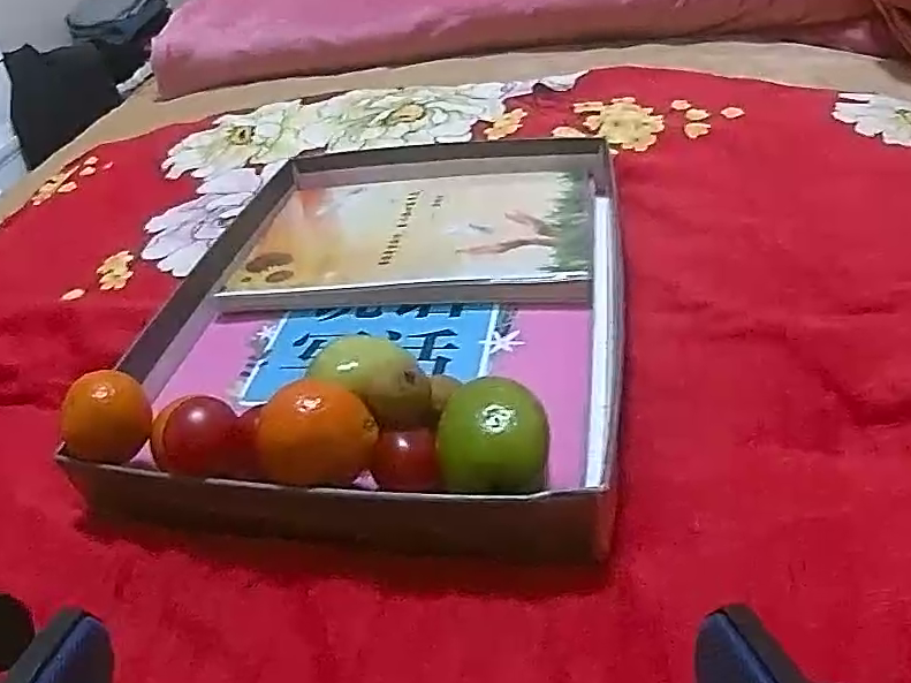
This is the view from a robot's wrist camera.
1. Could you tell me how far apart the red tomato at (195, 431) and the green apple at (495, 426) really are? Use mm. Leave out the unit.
108
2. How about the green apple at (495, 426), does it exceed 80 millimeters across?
No
